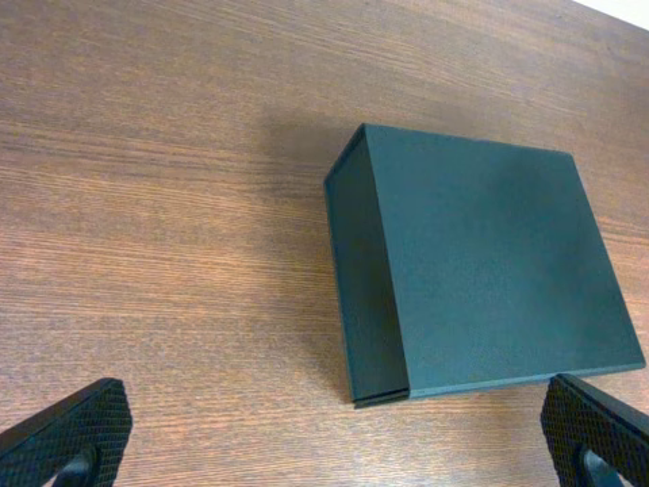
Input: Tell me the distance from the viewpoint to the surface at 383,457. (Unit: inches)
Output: 12.0 inches
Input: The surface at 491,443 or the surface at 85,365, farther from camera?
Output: The surface at 491,443
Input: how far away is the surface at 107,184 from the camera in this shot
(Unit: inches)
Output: 12.2 inches
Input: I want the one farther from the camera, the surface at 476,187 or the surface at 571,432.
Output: The surface at 476,187
